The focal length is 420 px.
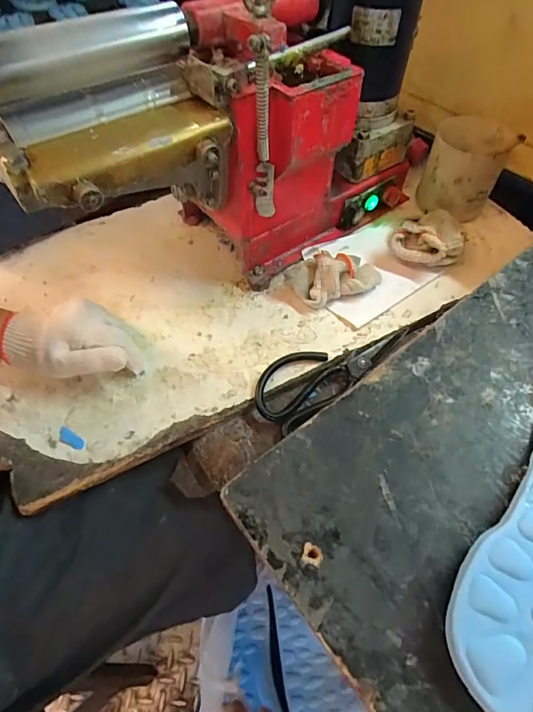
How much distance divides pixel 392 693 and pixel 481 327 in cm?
18.0

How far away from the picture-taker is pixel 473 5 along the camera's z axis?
0.490m

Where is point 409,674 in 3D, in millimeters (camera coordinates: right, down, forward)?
(51, 113, 154)

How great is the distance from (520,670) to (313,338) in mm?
339

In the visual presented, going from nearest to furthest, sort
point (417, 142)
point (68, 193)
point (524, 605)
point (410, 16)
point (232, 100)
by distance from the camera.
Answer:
point (524, 605)
point (68, 193)
point (232, 100)
point (410, 16)
point (417, 142)

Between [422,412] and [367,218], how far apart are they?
0.406 m

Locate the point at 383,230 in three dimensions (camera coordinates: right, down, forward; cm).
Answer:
(15.6, -16.8, 54.8)

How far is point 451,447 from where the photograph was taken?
0.660 feet

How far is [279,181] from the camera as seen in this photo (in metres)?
0.405

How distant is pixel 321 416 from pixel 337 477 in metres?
0.033

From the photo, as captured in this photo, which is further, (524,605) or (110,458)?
(110,458)

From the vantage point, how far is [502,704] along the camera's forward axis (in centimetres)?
14.0

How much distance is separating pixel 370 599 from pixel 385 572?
0.040 feet

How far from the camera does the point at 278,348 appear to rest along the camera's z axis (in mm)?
450

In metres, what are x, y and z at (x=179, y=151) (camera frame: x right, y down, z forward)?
(-0.068, -0.159, 0.319)

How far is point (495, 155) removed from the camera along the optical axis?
0.485m

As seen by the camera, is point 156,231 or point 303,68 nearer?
point 303,68

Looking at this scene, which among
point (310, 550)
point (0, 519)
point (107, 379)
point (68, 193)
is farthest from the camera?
point (107, 379)

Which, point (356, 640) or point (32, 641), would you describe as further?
point (32, 641)

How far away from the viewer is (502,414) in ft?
0.683

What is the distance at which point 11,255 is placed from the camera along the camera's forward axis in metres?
0.525

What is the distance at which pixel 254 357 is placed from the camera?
17.45 inches

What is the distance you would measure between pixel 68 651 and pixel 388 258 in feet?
1.618
